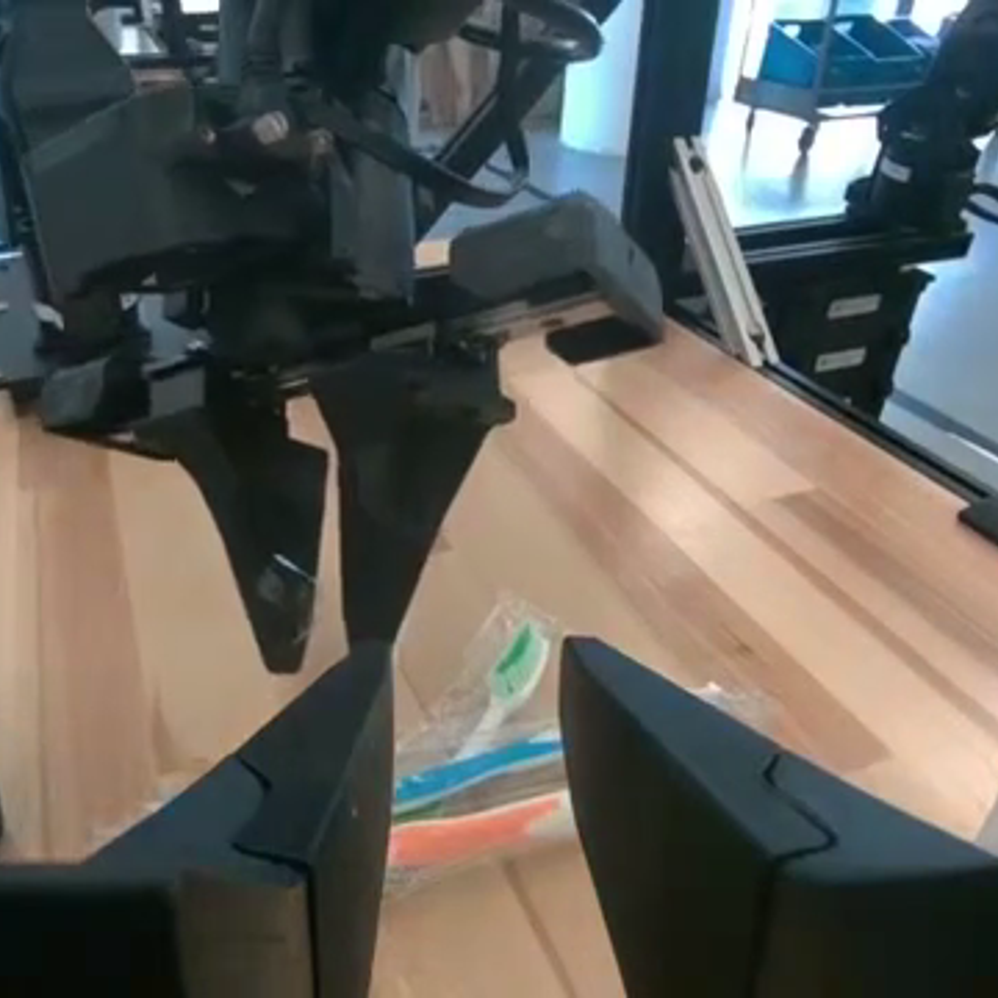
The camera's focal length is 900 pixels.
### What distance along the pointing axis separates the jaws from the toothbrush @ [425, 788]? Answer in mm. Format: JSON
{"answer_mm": 126}

